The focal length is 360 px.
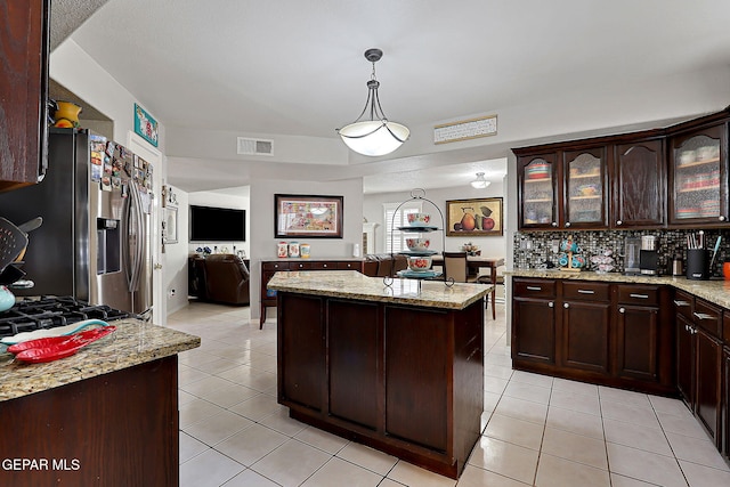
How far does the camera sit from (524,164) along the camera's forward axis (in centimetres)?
346

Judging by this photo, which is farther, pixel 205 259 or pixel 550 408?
pixel 205 259

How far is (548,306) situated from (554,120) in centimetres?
166

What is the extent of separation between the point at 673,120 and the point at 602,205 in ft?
2.60

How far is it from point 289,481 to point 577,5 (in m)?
2.92

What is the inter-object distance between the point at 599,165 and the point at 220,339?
171 inches

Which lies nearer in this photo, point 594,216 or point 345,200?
point 594,216

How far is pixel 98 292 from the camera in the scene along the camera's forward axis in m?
1.94

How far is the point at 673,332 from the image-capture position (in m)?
2.65

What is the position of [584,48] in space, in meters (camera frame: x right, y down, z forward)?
(1.47, -1.31, 2.41)

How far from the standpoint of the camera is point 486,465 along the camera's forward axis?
1.87m

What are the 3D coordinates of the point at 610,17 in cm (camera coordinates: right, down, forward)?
(143, -131, 209)

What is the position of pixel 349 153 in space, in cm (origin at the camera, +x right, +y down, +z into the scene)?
(-20, -114, 456)

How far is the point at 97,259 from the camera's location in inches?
76.8

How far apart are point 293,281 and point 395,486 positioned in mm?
1310

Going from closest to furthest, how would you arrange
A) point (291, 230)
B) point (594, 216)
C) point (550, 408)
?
1. point (550, 408)
2. point (594, 216)
3. point (291, 230)

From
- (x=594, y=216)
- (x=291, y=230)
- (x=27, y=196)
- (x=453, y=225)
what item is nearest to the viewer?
(x=27, y=196)

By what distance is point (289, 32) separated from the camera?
225 cm

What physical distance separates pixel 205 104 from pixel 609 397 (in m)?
4.22

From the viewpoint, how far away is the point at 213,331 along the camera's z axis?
4664 mm

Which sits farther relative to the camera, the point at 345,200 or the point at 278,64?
the point at 345,200

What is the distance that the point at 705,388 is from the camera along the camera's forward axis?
212cm

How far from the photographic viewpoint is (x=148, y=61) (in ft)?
8.57
